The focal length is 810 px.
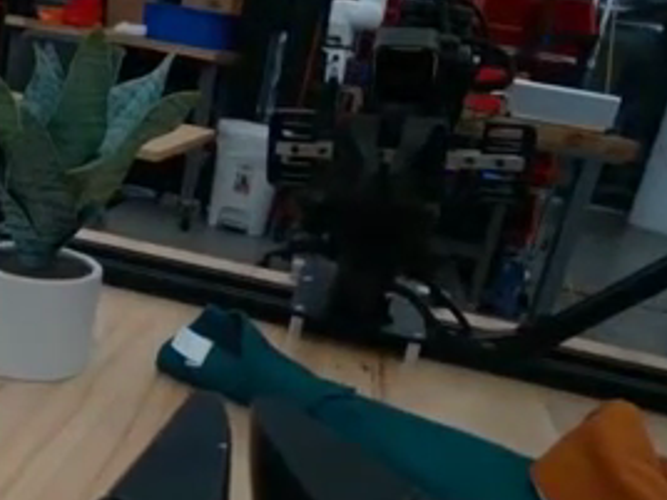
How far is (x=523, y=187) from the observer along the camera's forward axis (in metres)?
0.609

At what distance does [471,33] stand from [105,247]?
42.5 centimetres

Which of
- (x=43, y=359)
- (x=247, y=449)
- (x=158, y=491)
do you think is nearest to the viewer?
(x=158, y=491)

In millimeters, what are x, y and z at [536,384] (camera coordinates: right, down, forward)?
(181, 126, 789)

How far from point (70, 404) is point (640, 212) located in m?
5.522

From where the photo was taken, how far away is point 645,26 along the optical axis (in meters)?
5.539

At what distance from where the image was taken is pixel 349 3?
2.552 m

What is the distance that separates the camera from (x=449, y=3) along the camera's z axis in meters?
0.653

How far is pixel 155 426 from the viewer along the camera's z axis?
0.519 m

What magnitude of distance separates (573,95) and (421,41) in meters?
1.979

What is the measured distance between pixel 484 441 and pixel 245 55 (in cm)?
458.0

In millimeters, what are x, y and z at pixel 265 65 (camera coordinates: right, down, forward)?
(-430, -1104, 4941)

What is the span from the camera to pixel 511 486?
0.544 m

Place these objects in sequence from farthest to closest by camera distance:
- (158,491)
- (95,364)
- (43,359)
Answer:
(95,364) → (43,359) → (158,491)

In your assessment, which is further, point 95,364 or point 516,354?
point 516,354

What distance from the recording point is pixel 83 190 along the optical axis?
0.531 m

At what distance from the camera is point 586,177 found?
2850mm

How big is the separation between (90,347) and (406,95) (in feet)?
0.976

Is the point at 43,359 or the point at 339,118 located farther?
the point at 339,118

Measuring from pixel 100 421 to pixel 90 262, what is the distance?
0.137 m

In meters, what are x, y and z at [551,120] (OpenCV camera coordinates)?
(0.600, -0.364, 2.499)

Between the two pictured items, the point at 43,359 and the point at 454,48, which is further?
the point at 454,48

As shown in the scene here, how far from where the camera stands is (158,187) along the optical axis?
5.360 metres
